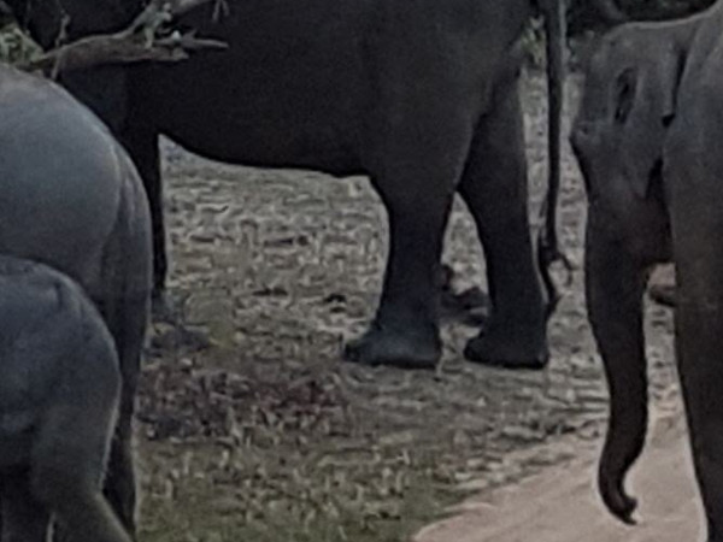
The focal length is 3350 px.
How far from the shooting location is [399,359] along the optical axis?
1187 cm

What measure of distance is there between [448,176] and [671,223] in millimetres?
3606

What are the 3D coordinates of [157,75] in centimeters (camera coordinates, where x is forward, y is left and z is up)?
(1196, 73, 70)

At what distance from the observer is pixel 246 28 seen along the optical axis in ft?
38.7

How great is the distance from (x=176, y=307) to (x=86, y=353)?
4493 mm

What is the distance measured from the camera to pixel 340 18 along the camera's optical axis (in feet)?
38.6

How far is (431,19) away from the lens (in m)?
11.7

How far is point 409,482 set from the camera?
10.2m

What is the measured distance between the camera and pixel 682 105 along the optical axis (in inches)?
323

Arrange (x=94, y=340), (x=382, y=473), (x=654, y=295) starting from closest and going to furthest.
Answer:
(x=94, y=340) → (x=382, y=473) → (x=654, y=295)

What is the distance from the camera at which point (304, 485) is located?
395 inches

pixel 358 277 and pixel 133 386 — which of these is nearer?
pixel 133 386

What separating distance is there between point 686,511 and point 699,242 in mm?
1886

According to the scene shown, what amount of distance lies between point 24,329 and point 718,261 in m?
1.68

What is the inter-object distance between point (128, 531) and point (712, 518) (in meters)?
1.57

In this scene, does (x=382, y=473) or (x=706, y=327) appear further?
(x=382, y=473)

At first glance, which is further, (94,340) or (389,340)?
(389,340)

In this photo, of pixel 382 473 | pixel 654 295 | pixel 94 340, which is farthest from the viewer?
pixel 654 295

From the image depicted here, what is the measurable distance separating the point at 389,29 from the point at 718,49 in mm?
3674

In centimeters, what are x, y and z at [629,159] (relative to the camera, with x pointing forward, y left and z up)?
(838, -67, 28)

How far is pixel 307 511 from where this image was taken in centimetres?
972

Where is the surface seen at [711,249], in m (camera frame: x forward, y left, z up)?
(8.08, -0.85, 0.05)

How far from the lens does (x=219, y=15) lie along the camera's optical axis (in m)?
11.7
